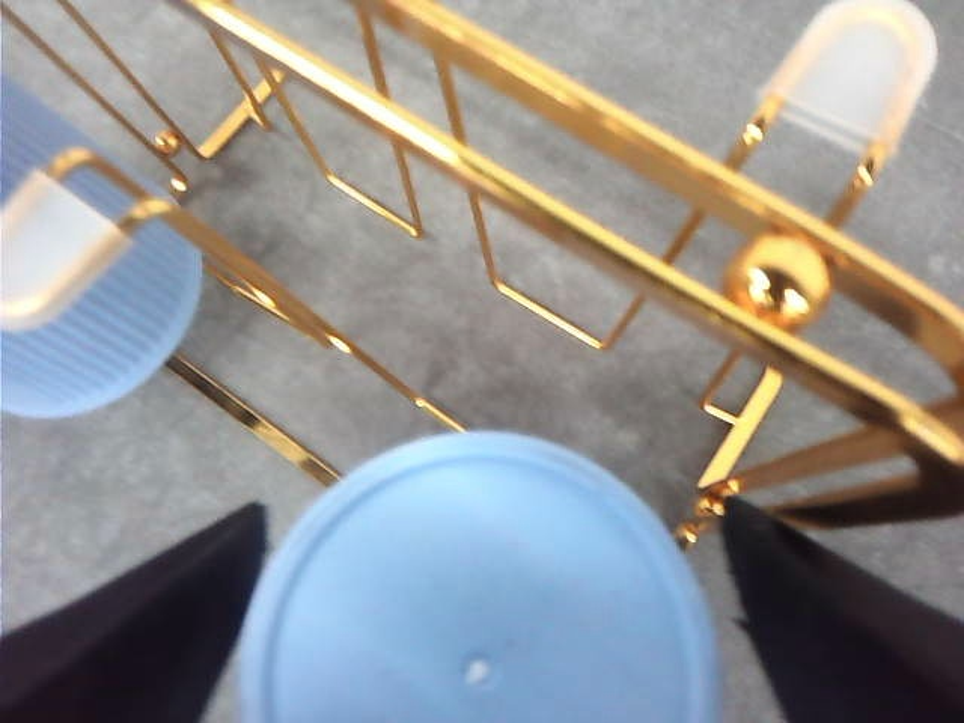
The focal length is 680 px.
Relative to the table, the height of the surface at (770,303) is 6 inches.
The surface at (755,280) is 6 inches above the table.
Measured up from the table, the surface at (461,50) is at 6 inches.
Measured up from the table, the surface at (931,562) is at 0 inches.
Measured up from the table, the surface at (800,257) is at 6 inches.
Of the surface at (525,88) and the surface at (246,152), the surface at (525,88) is higher.
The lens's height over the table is 9 inches.
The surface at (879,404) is 6 inches above the table.
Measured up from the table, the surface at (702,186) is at 6 inches.
